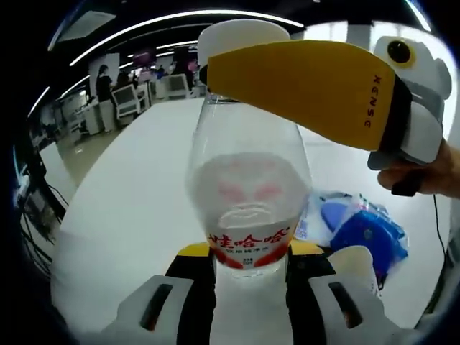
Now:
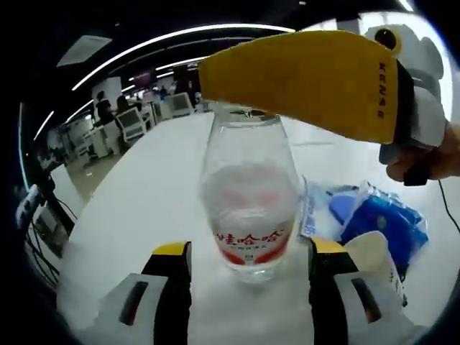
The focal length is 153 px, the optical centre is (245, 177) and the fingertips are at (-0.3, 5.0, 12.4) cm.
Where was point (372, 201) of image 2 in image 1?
[362, 214]
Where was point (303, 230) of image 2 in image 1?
[296, 233]
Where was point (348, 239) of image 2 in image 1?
[337, 248]
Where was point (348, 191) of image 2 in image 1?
[340, 198]
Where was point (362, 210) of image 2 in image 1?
[352, 221]
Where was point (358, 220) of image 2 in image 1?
[347, 229]
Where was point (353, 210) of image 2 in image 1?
[343, 220]
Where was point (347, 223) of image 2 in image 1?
[337, 231]
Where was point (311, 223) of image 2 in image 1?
[303, 227]
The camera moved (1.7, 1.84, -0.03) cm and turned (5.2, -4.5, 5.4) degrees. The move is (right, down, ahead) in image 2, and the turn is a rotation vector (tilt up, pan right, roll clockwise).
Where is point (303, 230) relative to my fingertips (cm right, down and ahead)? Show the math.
In image 1: (296, 233)
Lens distortion: small
With the camera's turn undone = (296, 233) rotated by (-5.2, 4.5, -5.4) degrees = (318, 245)
Parallax in x = 318 − 303 = 15 px
Pixels from centre = 318 − 245 = 73 px
Depth = (focal length × move right − pixels from centre × move ahead) ÷ parallax = (153 × 1.7 − 73 × (-0.03)) ÷ 15 = (260.1 − (-2.19)) ÷ 15 = 262.29 ÷ 15 = 17.5 cm
Right of the camera ≈ 7.4 cm
Down from the camera ≈ 6.7 cm
Offset = (right, down, depth) − fingertips = (7.4, 6.7, 17.5) − (-0.3, 5.0, 12.4) = (7.7, 1.7, 5.1) cm
Is that point where the fingertips would close? no
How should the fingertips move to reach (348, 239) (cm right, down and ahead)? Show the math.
In image 1: (337, 248)
Lens distortion: too large to triangulate
Estimated depth ≈ 14.3 cm
Right of the camera ≈ 12.5 cm
Down from the camera ≈ 7.5 cm
Offset = (right, down, depth) − fingertips = (12.5, 7.5, 14.3) − (-0.3, 5.0, 12.4) = (12.8, 2.5, 1.9) cm
Is that point where the fingertips would close? no
